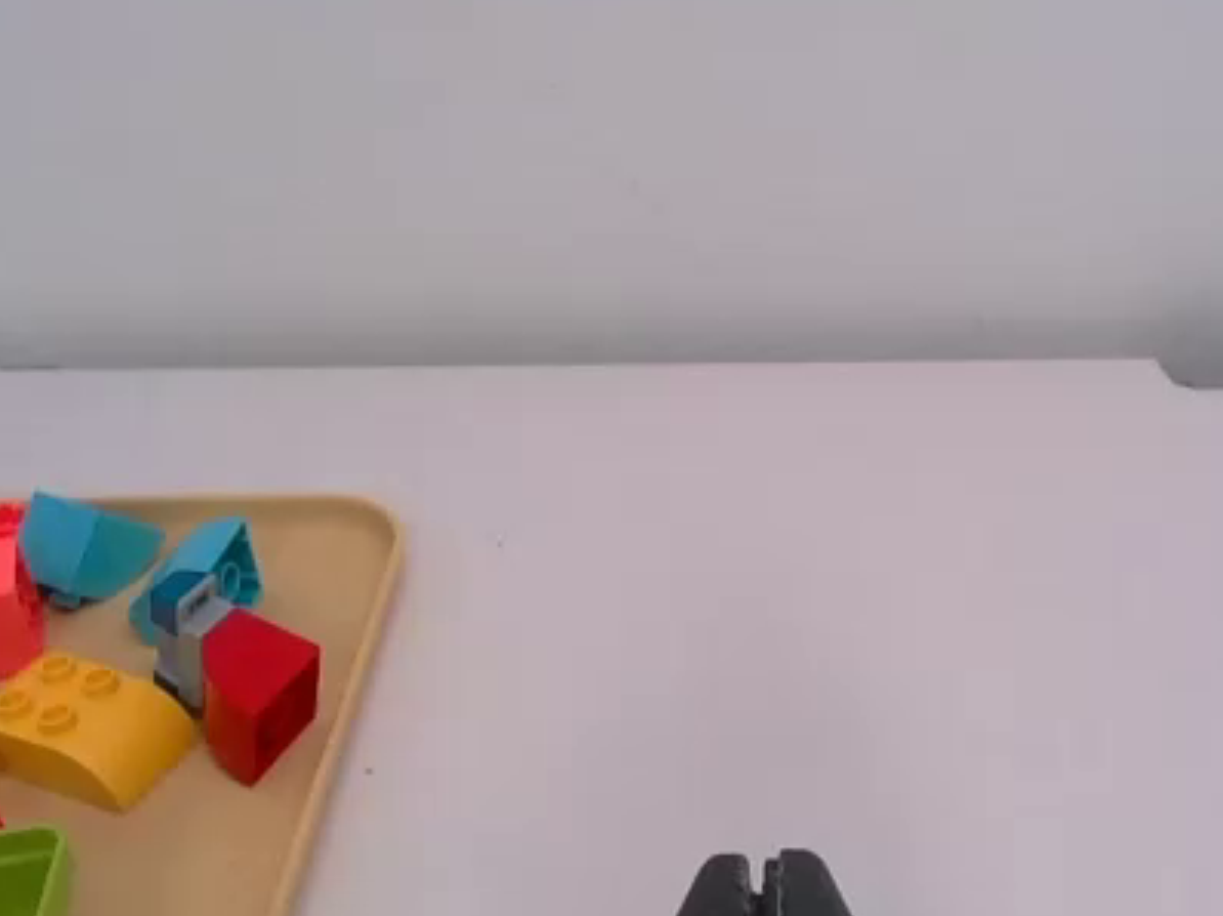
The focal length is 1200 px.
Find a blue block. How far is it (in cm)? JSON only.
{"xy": [87, 551], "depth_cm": 40.3}
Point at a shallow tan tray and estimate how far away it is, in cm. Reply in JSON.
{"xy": [182, 889], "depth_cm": 31.5}
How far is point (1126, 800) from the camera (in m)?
0.344
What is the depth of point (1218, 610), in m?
0.412
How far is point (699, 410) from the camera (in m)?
0.521
